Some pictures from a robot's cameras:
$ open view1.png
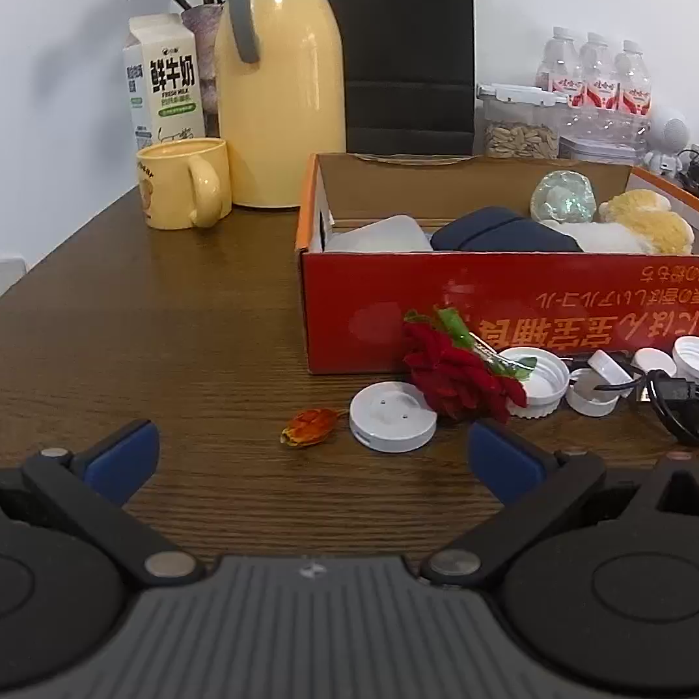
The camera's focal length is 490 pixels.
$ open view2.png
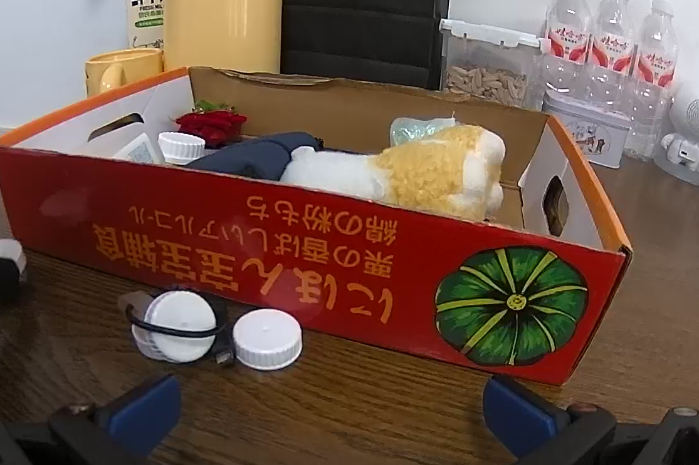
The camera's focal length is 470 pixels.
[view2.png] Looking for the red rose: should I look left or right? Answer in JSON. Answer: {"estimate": "left"}
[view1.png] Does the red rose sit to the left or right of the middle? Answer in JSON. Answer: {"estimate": "right"}
